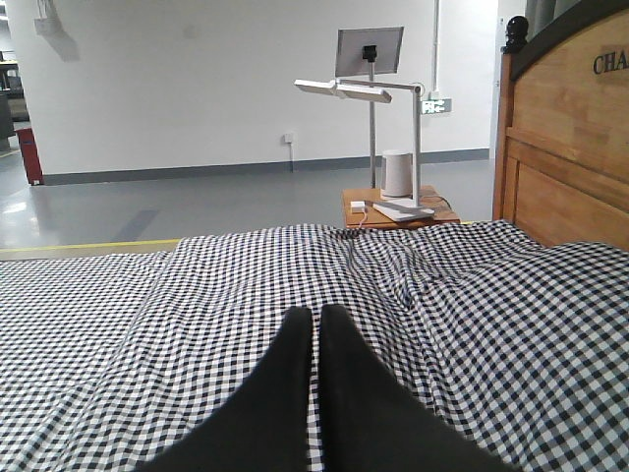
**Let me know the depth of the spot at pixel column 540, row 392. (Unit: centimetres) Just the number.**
64.0

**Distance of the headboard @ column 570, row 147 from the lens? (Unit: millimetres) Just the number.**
1102

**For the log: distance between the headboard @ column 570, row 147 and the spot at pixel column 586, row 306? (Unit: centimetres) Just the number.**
52.9

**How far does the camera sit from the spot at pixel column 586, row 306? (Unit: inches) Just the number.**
27.5

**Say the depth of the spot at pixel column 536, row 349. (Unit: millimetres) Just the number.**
690

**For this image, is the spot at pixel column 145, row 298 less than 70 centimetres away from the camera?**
nope

